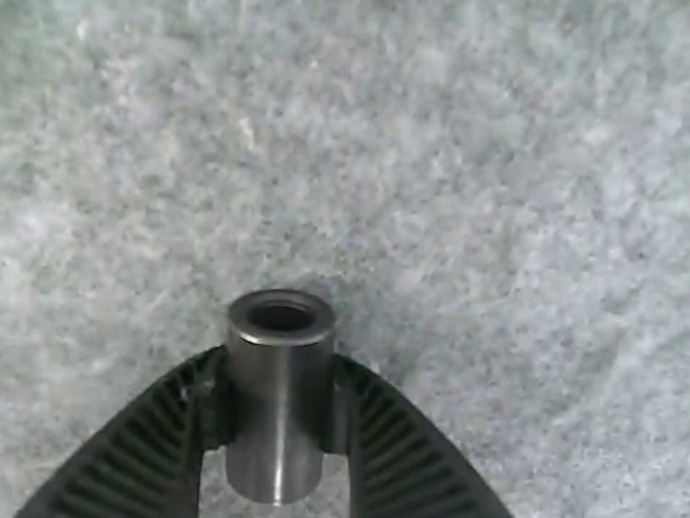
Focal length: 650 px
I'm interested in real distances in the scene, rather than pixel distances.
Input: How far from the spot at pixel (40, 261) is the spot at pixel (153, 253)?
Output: approx 2.1 cm
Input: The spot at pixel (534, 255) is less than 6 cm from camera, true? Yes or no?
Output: No
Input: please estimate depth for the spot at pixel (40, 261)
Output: About 11.8 cm from the camera.
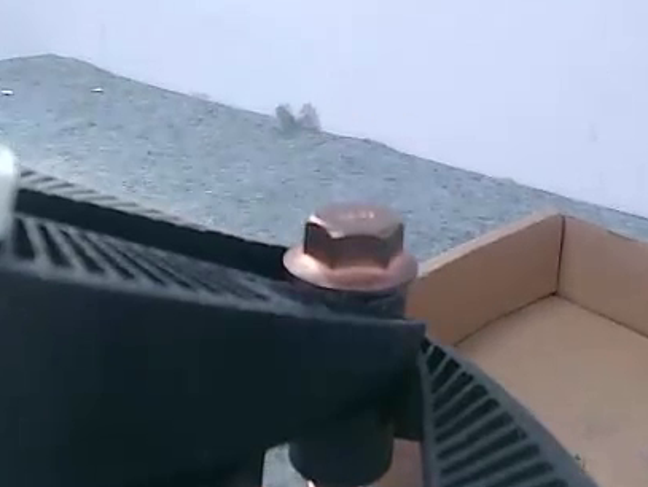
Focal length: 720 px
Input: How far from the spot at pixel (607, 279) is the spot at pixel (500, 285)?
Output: approx 4.8 cm
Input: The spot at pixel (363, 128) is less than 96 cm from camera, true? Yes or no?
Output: Yes
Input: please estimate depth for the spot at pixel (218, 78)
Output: About 57.1 cm from the camera.
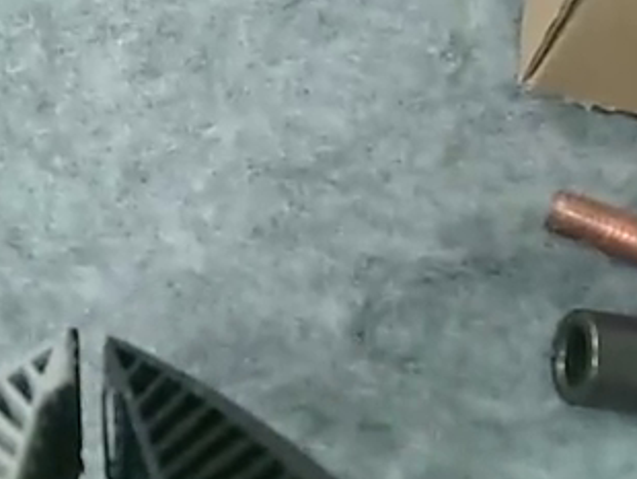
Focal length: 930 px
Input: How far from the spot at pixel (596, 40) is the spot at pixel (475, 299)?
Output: approx 5.5 cm
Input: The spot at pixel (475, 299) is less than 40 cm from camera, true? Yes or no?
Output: Yes
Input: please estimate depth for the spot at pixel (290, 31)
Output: About 20.1 cm from the camera.
